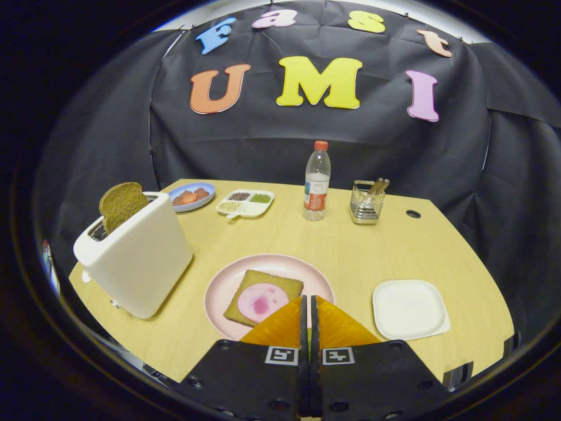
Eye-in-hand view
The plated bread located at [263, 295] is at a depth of 26 centimetres.
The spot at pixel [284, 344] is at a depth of 7 centimetres.
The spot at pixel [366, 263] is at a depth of 34 centimetres.
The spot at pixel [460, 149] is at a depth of 52 centimetres.
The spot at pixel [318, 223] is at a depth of 48 centimetres.
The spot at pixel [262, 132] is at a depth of 76 centimetres.
